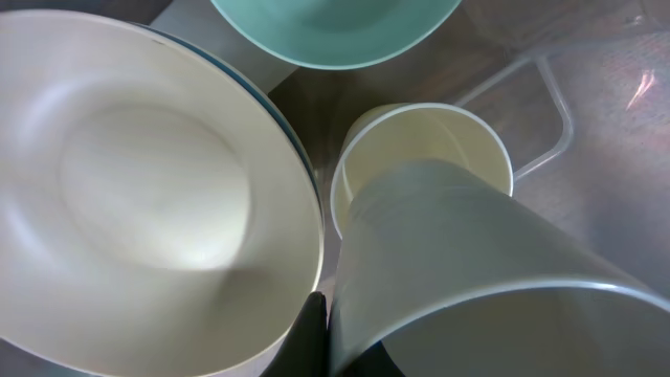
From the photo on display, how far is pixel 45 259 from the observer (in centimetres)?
21.0

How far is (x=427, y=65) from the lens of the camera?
0.211 metres

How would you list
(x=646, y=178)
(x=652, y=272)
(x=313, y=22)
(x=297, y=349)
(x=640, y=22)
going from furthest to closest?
1. (x=652, y=272)
2. (x=646, y=178)
3. (x=640, y=22)
4. (x=313, y=22)
5. (x=297, y=349)

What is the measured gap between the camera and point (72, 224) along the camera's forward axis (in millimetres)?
216

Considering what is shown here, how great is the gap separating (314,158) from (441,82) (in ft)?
0.312

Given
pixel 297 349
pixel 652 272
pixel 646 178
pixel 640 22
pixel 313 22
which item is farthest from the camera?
pixel 652 272

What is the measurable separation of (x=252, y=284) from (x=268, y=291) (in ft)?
0.054

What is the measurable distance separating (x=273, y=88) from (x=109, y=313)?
0.601 feet

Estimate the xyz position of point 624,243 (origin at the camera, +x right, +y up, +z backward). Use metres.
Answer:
(0.221, -0.042, -0.258)

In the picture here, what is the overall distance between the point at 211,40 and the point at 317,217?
128mm

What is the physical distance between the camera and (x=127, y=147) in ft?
0.653

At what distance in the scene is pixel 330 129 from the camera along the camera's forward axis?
224mm

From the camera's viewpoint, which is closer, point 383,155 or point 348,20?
point 348,20

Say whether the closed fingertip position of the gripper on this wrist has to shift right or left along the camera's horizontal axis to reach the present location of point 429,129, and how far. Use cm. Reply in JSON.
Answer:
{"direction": "right", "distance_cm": 6.2}

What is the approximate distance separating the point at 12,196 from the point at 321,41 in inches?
7.72

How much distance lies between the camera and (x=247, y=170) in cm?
20.3

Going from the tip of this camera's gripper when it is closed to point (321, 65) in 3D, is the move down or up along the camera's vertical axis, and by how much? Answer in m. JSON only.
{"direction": "up", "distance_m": 0.088}

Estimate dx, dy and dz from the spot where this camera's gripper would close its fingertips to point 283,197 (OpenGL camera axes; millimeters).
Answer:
(-29, 29, -96)

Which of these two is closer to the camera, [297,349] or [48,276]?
[297,349]

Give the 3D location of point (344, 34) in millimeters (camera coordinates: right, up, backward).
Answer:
(4, 83, -181)

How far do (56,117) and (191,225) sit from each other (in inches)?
3.67

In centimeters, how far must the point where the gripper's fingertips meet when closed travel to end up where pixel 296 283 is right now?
10.2

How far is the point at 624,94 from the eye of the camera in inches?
8.58

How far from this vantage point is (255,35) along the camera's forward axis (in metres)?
0.150

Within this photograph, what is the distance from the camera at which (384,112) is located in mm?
204

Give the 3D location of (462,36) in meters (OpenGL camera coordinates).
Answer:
(0.076, 0.093, -0.205)

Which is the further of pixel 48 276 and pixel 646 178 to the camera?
pixel 646 178
